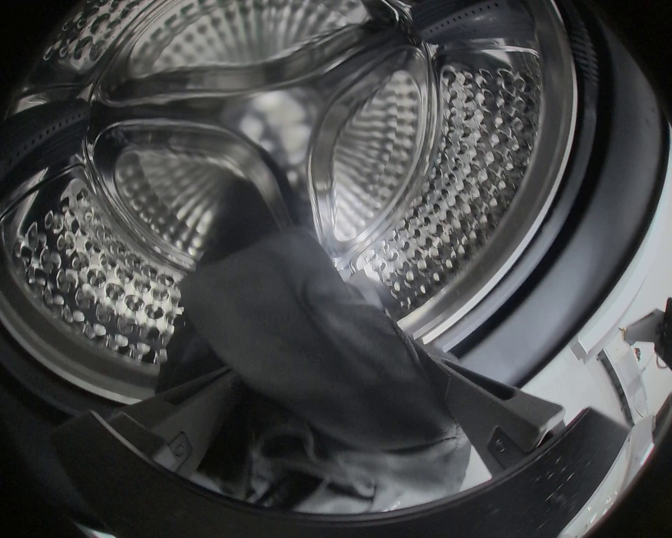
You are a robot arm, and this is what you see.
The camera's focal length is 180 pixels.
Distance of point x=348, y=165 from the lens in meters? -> 0.228 meters
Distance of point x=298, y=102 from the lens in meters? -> 0.150 meters
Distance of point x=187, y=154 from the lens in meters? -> 0.149 meters
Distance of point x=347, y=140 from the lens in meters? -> 0.205 meters
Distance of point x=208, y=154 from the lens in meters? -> 0.158 meters
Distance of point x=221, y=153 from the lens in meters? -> 0.162 meters
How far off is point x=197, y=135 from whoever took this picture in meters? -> 0.139 meters
